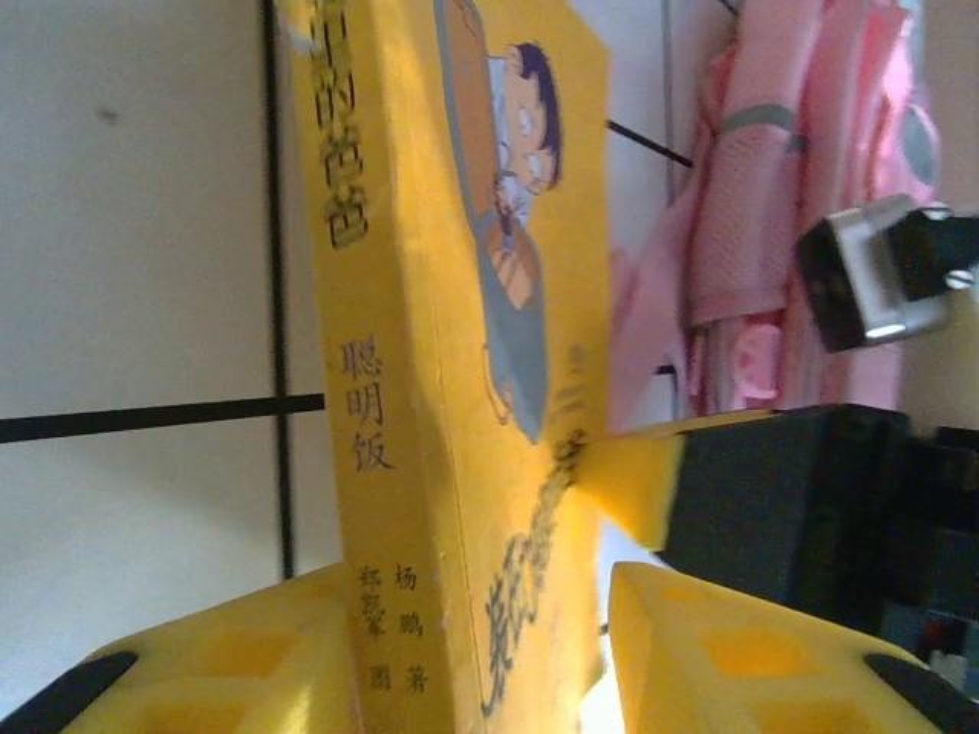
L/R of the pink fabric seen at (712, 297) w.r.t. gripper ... right
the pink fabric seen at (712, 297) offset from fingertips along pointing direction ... 18.6 cm
